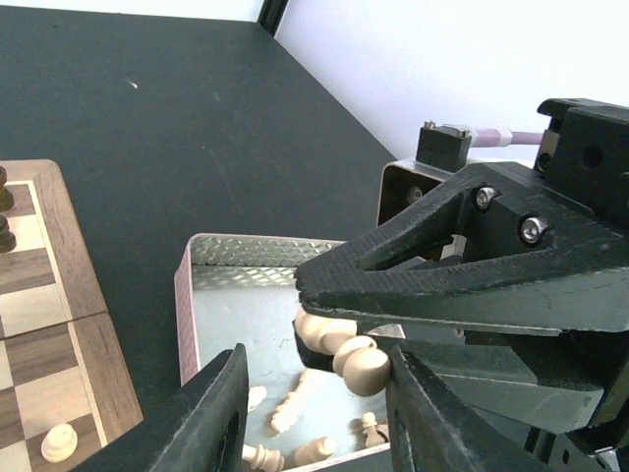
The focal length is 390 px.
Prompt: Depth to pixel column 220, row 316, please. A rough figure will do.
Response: approximately 31 cm

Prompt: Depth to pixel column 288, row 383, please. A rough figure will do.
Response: approximately 30 cm

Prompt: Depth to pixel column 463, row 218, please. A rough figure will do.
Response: approximately 13 cm

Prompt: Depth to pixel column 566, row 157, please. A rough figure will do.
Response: approximately 12 cm

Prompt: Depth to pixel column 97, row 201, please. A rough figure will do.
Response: approximately 33 cm

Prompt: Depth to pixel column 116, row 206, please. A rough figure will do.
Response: approximately 33 cm

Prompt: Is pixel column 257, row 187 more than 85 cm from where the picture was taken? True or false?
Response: false

